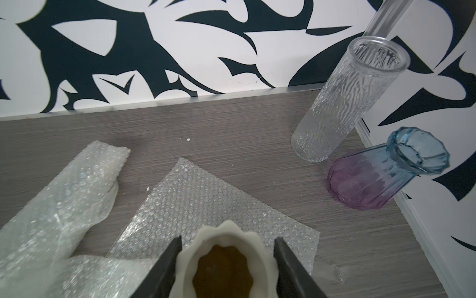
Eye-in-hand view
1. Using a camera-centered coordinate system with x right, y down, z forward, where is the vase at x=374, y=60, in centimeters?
(18.5, -10.7, 21.4)
